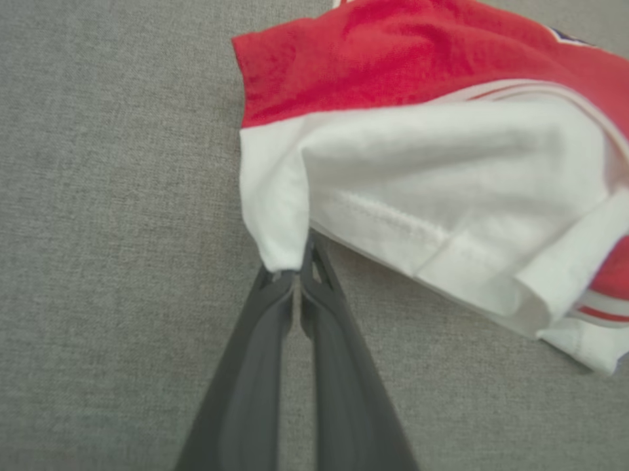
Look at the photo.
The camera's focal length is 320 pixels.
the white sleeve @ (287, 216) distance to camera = 9 centimeters.
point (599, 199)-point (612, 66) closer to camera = Point (599, 199).
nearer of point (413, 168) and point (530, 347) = Point (413, 168).
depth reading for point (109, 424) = 10 centimeters.
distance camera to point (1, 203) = 10 centimeters.
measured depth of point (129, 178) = 12 centimeters.
